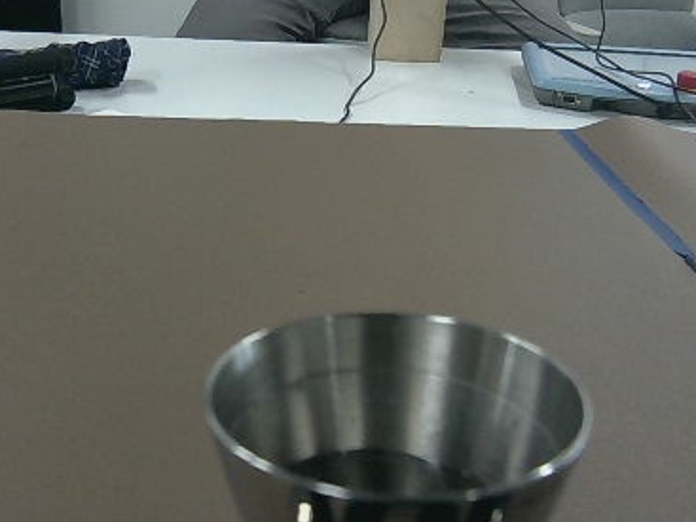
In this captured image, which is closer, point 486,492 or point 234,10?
point 486,492

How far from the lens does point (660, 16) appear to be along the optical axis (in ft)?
7.663

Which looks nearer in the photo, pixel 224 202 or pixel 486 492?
pixel 486 492

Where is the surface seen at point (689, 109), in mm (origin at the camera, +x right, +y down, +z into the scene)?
(390, -174, 1017)

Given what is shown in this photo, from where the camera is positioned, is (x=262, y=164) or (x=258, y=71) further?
(x=258, y=71)

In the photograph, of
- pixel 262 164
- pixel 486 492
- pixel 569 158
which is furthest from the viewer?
pixel 569 158

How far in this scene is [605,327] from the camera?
1.283ft

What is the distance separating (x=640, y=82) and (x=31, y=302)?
865 millimetres

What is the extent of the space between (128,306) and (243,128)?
0.809 ft

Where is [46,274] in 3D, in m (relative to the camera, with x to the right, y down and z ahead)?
(-0.138, 0.006, 0.399)

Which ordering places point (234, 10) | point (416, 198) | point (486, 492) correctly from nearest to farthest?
1. point (486, 492)
2. point (416, 198)
3. point (234, 10)

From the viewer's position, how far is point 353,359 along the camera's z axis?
205 millimetres

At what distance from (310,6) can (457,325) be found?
1.307 metres

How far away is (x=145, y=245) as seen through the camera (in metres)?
0.430

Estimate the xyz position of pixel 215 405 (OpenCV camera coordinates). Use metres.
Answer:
(-0.027, 0.029, 0.180)

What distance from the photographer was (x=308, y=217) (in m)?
0.473

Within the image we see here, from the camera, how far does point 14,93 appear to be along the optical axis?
2.896 ft

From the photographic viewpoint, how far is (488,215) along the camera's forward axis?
0.490 m

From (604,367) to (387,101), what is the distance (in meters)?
0.717

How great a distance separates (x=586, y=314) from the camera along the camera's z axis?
40.0 cm

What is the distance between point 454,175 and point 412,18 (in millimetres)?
699

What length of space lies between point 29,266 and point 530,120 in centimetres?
71.9

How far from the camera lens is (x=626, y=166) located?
0.572 meters
